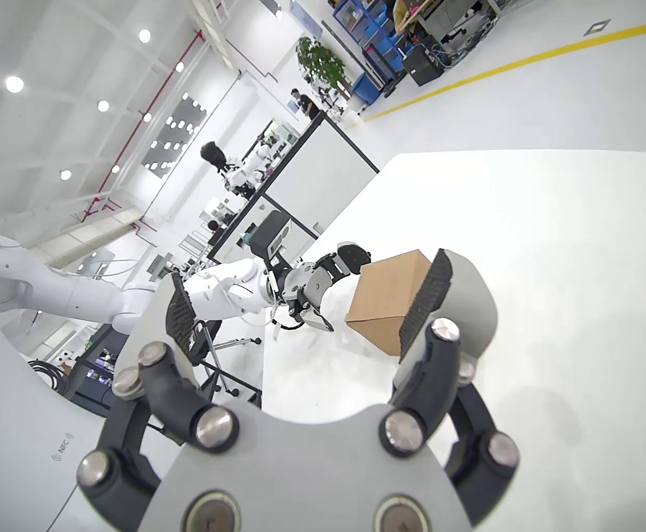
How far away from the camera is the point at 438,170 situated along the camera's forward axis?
1.617 ft

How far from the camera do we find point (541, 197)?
0.916ft

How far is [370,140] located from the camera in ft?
10.73

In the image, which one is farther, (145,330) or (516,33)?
(516,33)

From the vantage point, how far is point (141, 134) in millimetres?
4655

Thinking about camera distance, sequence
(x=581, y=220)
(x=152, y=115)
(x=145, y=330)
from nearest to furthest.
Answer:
(x=145, y=330) → (x=581, y=220) → (x=152, y=115)

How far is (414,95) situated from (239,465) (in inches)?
156.13

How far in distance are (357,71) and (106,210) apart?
5.74 metres

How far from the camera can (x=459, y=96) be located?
2.29m

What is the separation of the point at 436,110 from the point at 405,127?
17.59 inches

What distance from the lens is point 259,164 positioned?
73.52 inches

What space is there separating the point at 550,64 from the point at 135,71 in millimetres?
5552

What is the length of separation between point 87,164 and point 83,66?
1.92 metres

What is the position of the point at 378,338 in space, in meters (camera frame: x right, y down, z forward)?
(0.060, 0.081, 0.282)

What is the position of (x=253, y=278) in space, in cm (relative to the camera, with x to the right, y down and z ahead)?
(-12.9, 2.1, 45.0)

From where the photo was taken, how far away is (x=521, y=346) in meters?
0.21

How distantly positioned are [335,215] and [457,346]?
0.97m

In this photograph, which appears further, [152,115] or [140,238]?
[140,238]

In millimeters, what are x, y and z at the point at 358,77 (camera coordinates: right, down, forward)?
(518, -2783, 3465)

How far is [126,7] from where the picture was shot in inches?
108.91

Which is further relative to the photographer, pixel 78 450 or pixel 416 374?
pixel 78 450

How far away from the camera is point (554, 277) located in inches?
8.71

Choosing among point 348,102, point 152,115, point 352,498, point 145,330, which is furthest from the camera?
point 152,115
